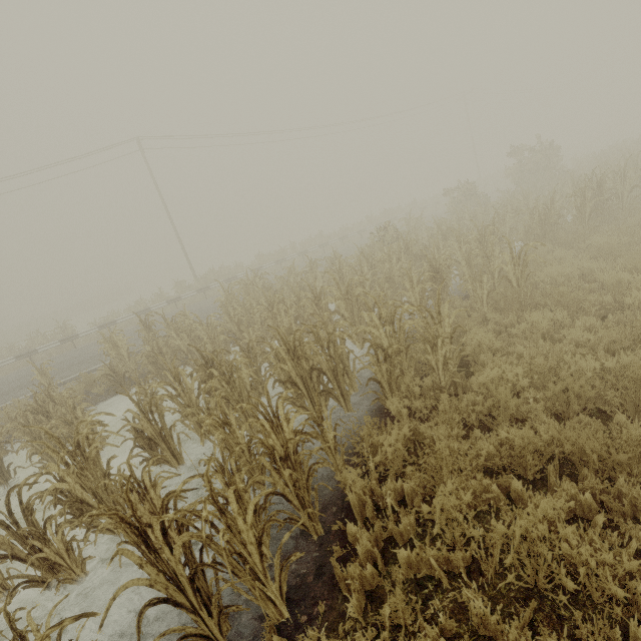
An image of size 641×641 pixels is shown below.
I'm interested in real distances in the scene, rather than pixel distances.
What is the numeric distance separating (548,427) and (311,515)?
287 centimetres

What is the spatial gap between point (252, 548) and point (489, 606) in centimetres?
188

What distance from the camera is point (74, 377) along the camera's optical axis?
12516 millimetres

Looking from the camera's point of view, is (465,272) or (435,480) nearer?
(435,480)

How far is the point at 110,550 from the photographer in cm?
465

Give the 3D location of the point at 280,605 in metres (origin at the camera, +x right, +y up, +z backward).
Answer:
(-0.35, -2.54, -2.85)

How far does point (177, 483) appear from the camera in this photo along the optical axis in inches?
218

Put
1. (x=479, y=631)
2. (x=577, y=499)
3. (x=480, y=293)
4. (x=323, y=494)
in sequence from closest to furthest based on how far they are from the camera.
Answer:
(x=479, y=631)
(x=577, y=499)
(x=323, y=494)
(x=480, y=293)

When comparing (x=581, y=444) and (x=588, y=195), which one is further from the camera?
(x=588, y=195)

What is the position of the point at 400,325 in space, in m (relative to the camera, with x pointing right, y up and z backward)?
(1.25, -0.07, -5.04)

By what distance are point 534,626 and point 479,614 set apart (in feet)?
1.37

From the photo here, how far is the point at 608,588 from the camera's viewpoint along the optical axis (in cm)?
238

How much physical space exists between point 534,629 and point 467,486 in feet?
3.62

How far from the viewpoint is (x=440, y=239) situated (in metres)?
11.6

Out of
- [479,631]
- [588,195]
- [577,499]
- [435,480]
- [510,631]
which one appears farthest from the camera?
[588,195]

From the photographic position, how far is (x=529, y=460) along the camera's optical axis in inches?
134

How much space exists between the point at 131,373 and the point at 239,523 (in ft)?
29.6

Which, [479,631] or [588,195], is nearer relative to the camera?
[479,631]

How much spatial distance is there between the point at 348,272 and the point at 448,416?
7630mm

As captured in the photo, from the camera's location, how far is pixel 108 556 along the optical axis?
4.55m

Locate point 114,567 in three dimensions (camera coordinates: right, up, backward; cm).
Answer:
(-278, -333, -433)

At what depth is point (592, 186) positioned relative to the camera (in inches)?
429
